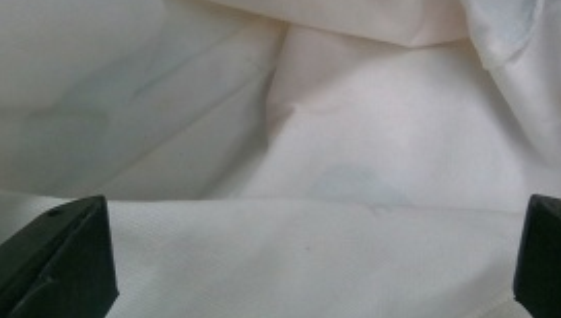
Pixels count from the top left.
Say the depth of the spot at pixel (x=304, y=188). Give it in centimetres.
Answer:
Around 17.9 centimetres.
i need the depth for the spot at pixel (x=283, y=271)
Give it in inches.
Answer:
About 5.2 inches from the camera.
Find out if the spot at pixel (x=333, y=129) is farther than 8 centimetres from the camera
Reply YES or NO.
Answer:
YES
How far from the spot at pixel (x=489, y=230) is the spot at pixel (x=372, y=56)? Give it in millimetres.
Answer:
About 117 millimetres, straight-line.
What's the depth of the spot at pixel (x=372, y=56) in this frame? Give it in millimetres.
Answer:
Somewhere near 232 millimetres.
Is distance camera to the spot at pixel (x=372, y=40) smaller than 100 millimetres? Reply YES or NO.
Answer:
NO
